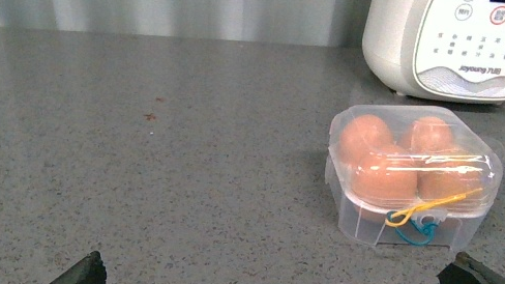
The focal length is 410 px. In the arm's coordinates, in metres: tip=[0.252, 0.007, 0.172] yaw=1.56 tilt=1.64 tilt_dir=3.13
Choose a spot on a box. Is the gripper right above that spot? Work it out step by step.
Box: at (413, 176)
Going straight down, the gripper lands: below the image
Error right in the image ≈ 0.103 m
Error up in the image ≈ 0.146 m
Image right, in the arm's axes = (cos(yaw), sin(yaw)) = (cos(1.56), sin(1.56)) = (0.011, 1.000)
Image up, in the arm's axes = (-sin(yaw), cos(yaw)) = (-1.000, 0.011)
Move = error right × image right + error up × image up = 0.103 × (0.011, 1.000) + 0.146 × (-1.000, 0.011) = (-0.145, 0.105) m
New position = tip + move = (0.252, 0.007) + (-0.145, 0.105) = (0.107, 0.112) m
Distance to move = √((-0.145)² + 0.105²) = 0.179 m
Lined up (within 0.02 m)? 0.179 ≥ 0.02, so no
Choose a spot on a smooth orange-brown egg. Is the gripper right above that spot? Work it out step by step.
Smooth orange-brown egg: at (366, 133)
Going straight down, the gripper lands: below the image
Error right in the image ≈ 0.083 m
Error up in the image ≈ 0.185 m
Image right, in the arm's axes = (cos(yaw), sin(yaw)) = (cos(1.56), sin(1.56)) = (0.011, 1.000)
Image up, in the arm's axes = (-sin(yaw), cos(yaw)) = (-1.000, 0.011)
Move = error right × image right + error up × image up = 0.083 × (0.011, 1.000) + 0.185 × (-1.000, 0.011) = (-0.184, 0.085) m
New position = tip + move = (0.252, 0.007) + (-0.184, 0.085) = (0.068, 0.092) m
Distance to move = √((-0.184)² + 0.085²) = 0.203 m
Lined up (within 0.02 m)? 0.203 ≥ 0.02, so no
